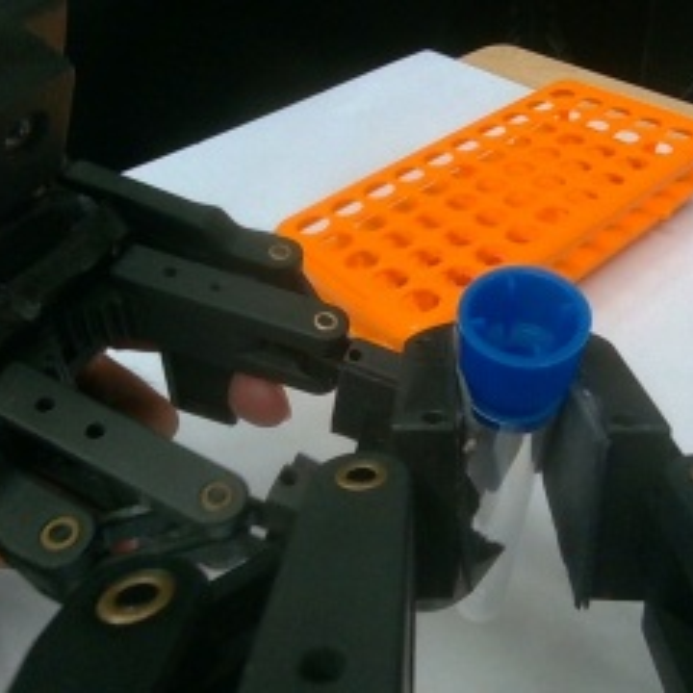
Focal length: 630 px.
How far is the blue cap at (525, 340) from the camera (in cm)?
7.4
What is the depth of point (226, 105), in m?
1.15
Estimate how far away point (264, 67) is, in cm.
117.5
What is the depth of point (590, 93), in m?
0.41
